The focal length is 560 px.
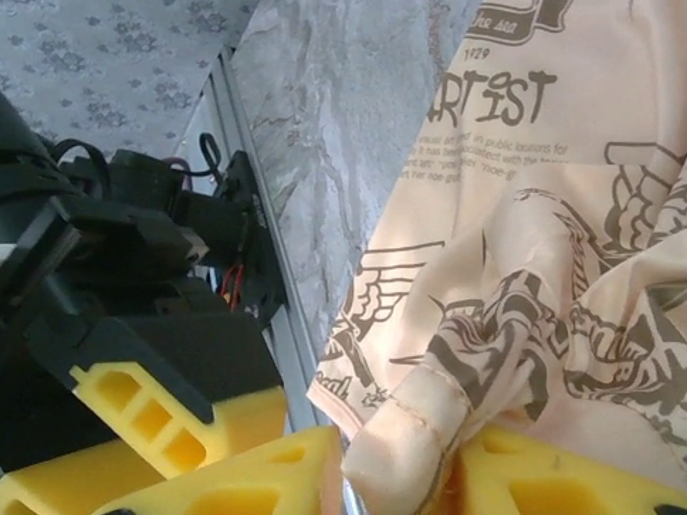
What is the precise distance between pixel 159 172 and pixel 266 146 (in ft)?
0.393

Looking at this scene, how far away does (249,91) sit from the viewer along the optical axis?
1.945 feet

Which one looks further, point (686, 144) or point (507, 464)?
point (686, 144)

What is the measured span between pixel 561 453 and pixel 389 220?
10.49 inches

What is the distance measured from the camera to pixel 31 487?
165mm

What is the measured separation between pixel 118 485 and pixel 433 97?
25.6cm

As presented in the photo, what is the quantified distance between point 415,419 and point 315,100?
40.9 centimetres

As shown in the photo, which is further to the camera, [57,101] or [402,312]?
[57,101]

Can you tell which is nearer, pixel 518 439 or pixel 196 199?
pixel 518 439

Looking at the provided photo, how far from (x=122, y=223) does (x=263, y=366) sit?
0.198 feet

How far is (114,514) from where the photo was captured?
2.65 inches

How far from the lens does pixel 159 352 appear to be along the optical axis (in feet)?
0.483

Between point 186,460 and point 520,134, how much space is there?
0.674 feet

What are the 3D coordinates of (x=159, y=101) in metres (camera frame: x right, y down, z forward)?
(-0.234, -0.201, 0.723)

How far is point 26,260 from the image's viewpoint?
16.0 centimetres

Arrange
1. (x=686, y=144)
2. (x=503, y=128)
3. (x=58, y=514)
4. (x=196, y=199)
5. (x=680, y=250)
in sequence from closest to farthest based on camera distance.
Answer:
(x=680, y=250) → (x=58, y=514) → (x=686, y=144) → (x=503, y=128) → (x=196, y=199)

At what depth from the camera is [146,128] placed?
29.41 inches

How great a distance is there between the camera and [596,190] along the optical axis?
21.8 cm

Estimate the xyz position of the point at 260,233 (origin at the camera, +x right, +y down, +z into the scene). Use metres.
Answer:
(-0.070, -0.021, 0.482)

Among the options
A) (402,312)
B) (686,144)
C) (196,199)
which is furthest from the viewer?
(196,199)

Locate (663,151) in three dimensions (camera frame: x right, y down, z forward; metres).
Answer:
(0.116, -0.039, 0.191)

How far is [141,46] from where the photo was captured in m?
0.665

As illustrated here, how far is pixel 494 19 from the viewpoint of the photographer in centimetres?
29.2
